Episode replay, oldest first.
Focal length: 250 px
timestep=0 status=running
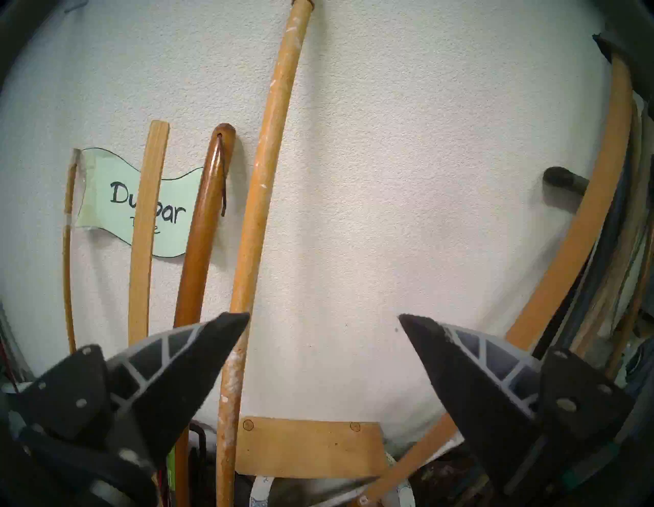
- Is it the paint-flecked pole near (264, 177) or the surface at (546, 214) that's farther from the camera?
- the surface at (546, 214)
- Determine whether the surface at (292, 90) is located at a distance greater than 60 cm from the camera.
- nope
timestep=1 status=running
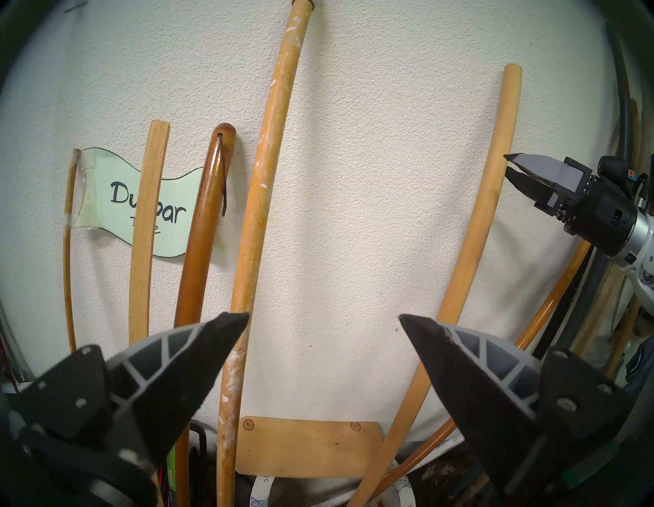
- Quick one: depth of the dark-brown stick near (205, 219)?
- 29.6 cm
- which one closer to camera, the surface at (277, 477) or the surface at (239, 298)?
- the surface at (239, 298)
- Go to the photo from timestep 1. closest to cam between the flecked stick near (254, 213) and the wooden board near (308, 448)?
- the flecked stick
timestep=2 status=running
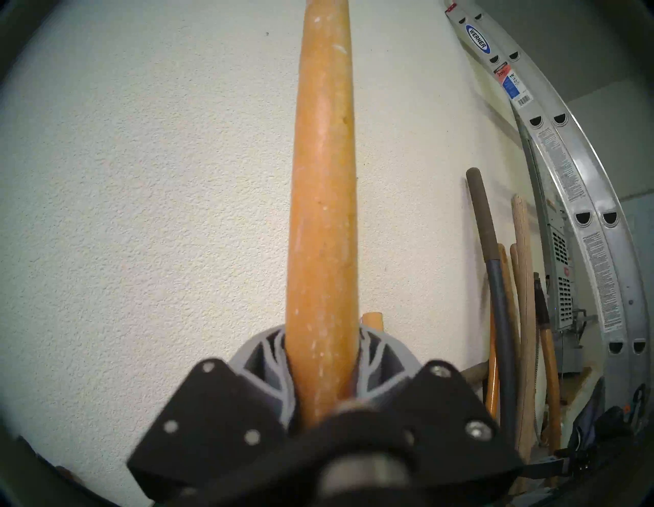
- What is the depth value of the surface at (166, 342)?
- 24.4 cm
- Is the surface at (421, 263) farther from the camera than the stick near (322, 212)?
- yep
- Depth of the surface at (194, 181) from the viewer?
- 28.5 cm
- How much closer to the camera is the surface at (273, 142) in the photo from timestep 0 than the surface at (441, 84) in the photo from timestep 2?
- 39.5 cm
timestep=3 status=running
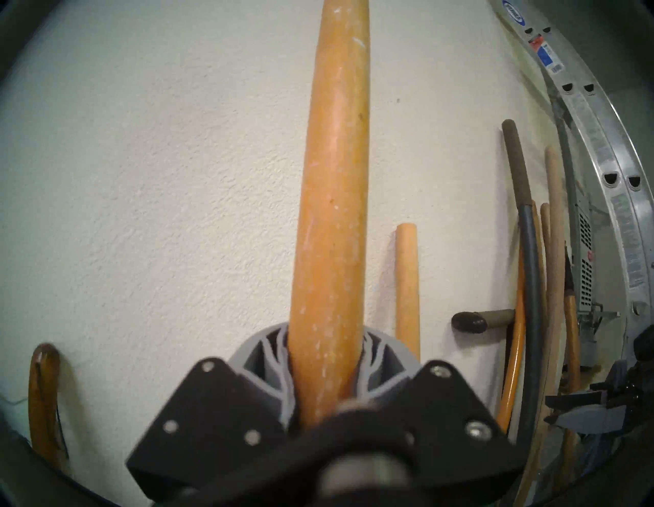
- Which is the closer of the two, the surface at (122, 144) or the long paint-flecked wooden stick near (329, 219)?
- the long paint-flecked wooden stick near (329, 219)
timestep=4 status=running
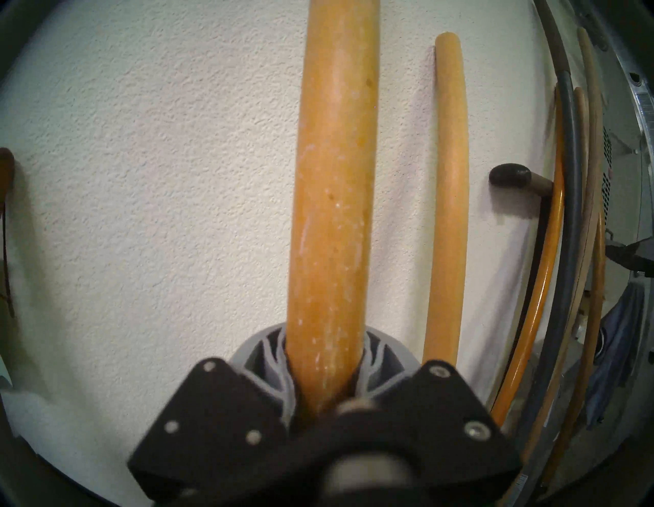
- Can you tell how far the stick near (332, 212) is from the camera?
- 8.2 cm
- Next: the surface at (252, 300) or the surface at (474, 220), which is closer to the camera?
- the surface at (252, 300)
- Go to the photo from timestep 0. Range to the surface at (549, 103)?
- 34.8 cm
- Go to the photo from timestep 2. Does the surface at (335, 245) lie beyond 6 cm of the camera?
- yep
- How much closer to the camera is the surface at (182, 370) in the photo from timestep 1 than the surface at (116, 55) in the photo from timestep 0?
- 19.3 cm
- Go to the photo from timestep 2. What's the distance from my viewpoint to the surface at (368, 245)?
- 40.8 cm
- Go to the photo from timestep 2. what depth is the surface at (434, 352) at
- 45.2 cm
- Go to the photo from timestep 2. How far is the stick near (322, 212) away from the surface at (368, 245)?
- 31.6 cm
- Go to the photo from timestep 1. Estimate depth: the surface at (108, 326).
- 43.9 cm
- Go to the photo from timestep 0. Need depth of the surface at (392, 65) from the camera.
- 31.8 cm
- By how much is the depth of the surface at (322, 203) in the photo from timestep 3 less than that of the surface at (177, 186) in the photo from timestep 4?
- 8.0 cm
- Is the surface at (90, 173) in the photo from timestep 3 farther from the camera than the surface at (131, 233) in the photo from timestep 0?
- nope
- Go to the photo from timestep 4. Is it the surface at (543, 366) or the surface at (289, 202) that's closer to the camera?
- the surface at (289, 202)
